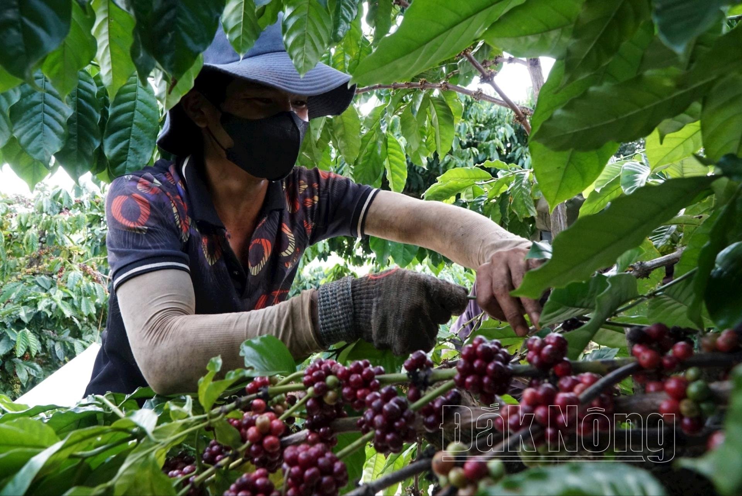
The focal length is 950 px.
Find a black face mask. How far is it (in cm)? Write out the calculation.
Pixel: (264, 143)
Edge pixels: (211, 137), (300, 145)
Size in pixels = sqrt((300 - 211)^2 + (145 - 137)^2) = 89 px
Physical size ≈ 13.6 cm
Distance from the camera = focal length * physical size / size in pixels = 950 * 13.6 / 89 = 145.2 cm
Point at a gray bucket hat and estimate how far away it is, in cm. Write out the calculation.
Pixel: (262, 73)
Edge pixels: (167, 111), (347, 74)
Size in pixels = sqrt((347 - 167)^2 + (111 - 74)^2) = 184 px
Physical size ≈ 27.7 cm
Distance from the camera = focal length * physical size / size in pixels = 950 * 27.7 / 184 = 143.0 cm
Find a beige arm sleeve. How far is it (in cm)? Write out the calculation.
Pixel: (199, 336)
Edge pixels: (124, 325), (314, 331)
Size in pixels = sqrt((314 - 124)^2 + (331 - 325)^2) = 190 px
Physical size ≈ 22.7 cm
Distance from the camera = focal length * physical size / size in pixels = 950 * 22.7 / 190 = 113.5 cm
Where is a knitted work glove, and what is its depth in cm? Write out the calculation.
Pixel: (387, 309)
Edge pixels: (319, 314), (466, 304)
Size in pixels = sqrt((466 - 319)^2 + (314 - 304)^2) = 147 px
Physical size ≈ 16.3 cm
Distance from the camera = focal length * physical size / size in pixels = 950 * 16.3 / 147 = 105.3 cm
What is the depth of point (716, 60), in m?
0.71
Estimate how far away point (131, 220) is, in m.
1.27
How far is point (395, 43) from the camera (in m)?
0.84
